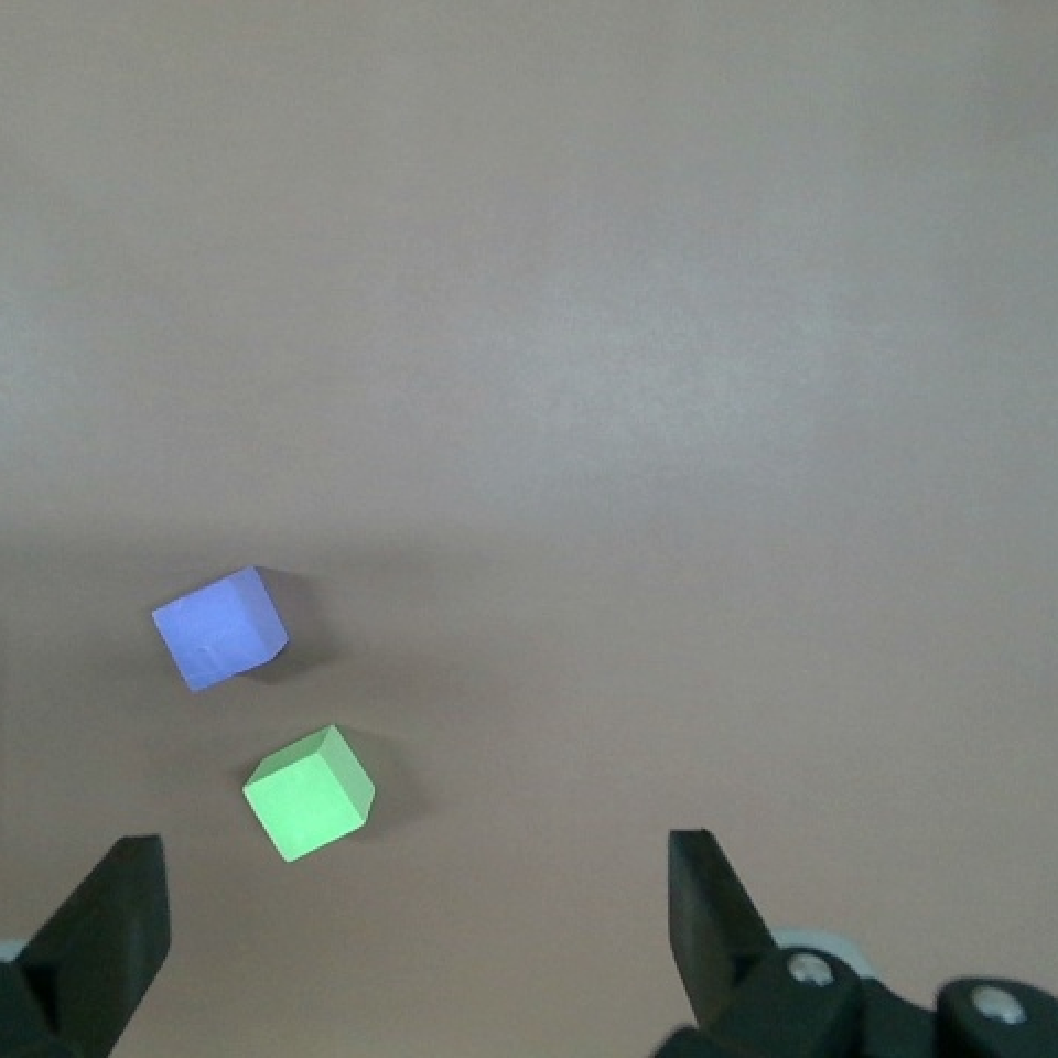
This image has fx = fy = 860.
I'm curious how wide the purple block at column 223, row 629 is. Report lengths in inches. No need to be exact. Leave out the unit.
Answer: 3
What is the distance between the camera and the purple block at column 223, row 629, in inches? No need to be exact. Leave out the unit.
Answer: 22
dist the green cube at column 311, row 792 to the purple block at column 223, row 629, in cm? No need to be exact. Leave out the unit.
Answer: 12
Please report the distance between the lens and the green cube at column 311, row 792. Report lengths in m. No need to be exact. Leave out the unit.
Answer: 0.56
